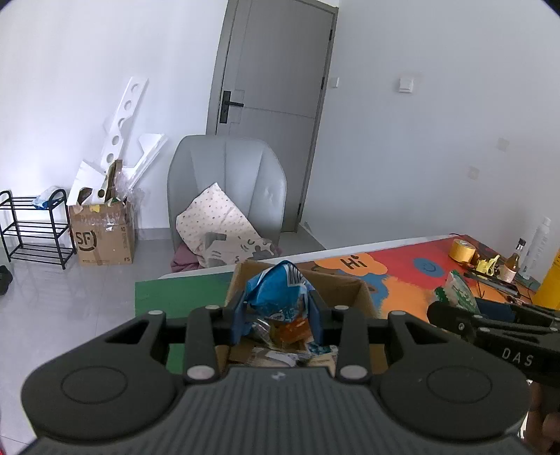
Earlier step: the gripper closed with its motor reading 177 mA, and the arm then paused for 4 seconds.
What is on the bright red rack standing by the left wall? The rack by the left wall is black, not red, and it has a pale, bluish-white item on top.
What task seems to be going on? Moving a crumpled bag into or out of a box
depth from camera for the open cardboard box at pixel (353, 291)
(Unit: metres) 0.31
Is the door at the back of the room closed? Yes, it looks closed.
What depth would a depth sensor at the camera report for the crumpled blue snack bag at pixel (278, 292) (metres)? 0.14
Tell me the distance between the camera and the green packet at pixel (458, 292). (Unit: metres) 0.18
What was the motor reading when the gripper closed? The motor reading was 177 mA when the gripper closed.
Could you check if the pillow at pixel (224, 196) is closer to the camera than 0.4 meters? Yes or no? no
